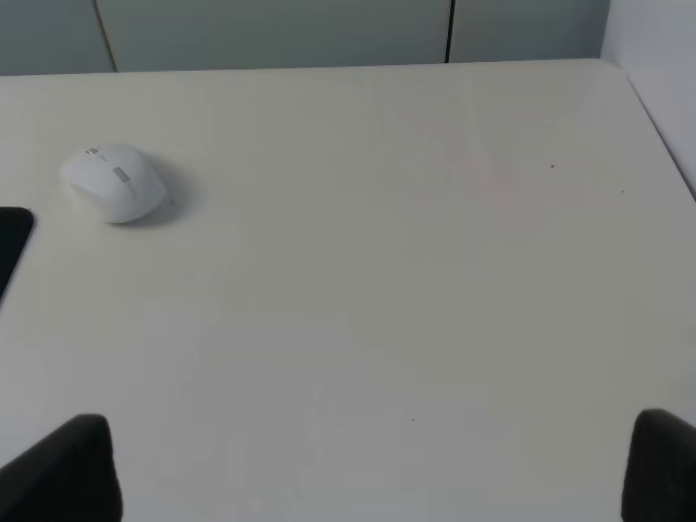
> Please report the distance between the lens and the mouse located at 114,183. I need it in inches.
19
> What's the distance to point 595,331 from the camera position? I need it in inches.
17
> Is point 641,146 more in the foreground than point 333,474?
no
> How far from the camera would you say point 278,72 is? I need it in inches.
25
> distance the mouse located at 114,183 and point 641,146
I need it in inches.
17
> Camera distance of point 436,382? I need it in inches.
16
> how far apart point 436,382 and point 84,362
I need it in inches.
9
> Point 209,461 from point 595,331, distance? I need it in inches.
10
